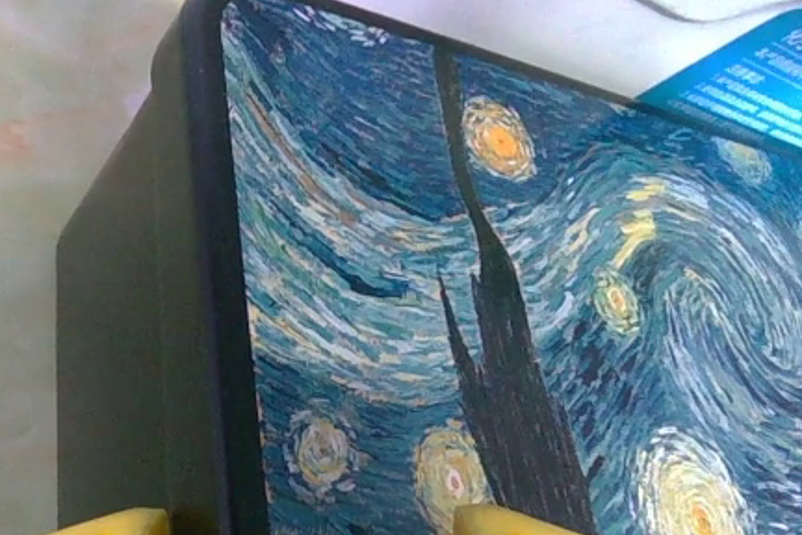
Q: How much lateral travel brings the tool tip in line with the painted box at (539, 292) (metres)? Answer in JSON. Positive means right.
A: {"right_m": 0.038}
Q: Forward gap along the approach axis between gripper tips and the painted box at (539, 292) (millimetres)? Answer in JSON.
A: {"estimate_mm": 36}
